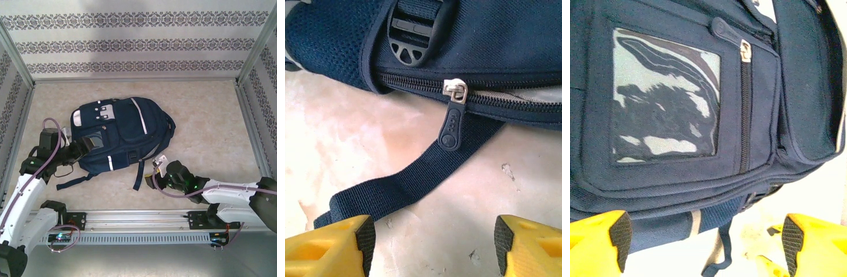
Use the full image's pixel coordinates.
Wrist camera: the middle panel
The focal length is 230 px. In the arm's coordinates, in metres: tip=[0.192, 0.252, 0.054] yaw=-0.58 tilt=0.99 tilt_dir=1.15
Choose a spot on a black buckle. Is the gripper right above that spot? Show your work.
Black buckle: pixel (413, 40)
Spot straight below the gripper: (452, 238)
Offset right in the image ≈ -0.007 m
Offset up in the image ≈ 0.092 m
Image right, in the arm's axes = (cos(yaw), sin(yaw)) = (cos(-0.58), sin(-0.58)) = (0.836, -0.548)
Image up, in the arm's axes = (-sin(yaw), cos(yaw)) = (0.548, 0.836)
Move = offset right × image right + offset up × image up = -0.007 × (0.836, -0.548) + 0.092 × (0.548, 0.836) = (0.045, 0.081) m
Goal = tip + move = (0.192, 0.252) + (0.045, 0.081) = (0.237, 0.333) m
Distance to move = √(0.045² + 0.081²) = 0.093 m
Lined up (within 0.02 m)? 0.093 ≥ 0.02, so no
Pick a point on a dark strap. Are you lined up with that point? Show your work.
Dark strap: pixel (405, 184)
Spot straight below the gripper: (452, 238)
Offset right in the image ≈ -0.029 m
Offset up in the image ≈ 0.034 m
Image right, in the arm's axes = (cos(yaw), sin(yaw)) = (cos(-0.58), sin(-0.58)) = (0.836, -0.548)
Image up, in the arm's axes = (-sin(yaw), cos(yaw)) = (0.548, 0.836)
Move = offset right × image right + offset up × image up = -0.029 × (0.836, -0.548) + 0.034 × (0.548, 0.836) = (-0.006, 0.044) m
Goal = tip + move = (0.192, 0.252) + (-0.006, 0.044) = (0.186, 0.296) m
Distance to move = √((-0.006)² + 0.044²) = 0.044 m
Lined up (within 0.02 m)? 0.044 ≥ 0.02, so no
